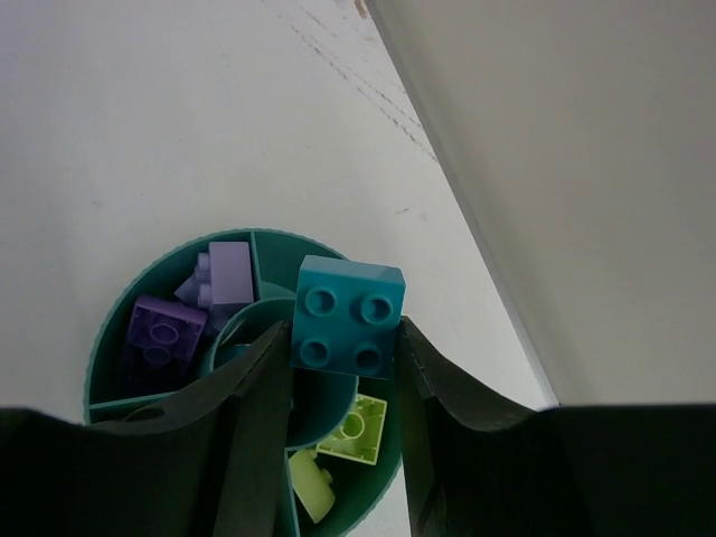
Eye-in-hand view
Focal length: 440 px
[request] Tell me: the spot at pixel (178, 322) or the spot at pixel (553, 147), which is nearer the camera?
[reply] The spot at pixel (178, 322).
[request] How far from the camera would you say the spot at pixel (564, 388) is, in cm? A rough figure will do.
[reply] 41 centimetres.
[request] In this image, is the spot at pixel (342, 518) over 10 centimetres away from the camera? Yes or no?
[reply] Yes.
